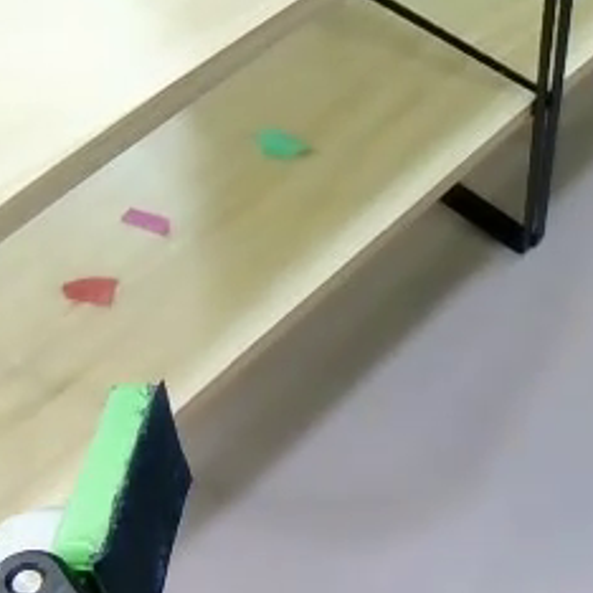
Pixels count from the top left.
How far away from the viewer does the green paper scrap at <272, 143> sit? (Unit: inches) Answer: approximately 21.1 inches
